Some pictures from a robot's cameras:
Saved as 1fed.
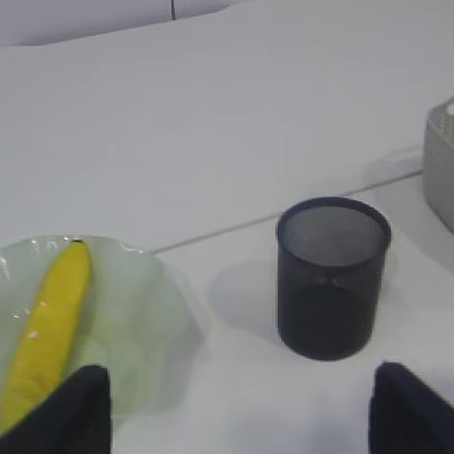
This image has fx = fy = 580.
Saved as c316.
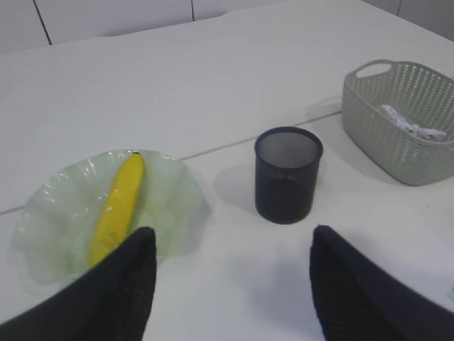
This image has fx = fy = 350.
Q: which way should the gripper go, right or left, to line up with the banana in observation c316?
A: left
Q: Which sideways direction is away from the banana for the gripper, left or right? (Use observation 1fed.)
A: right
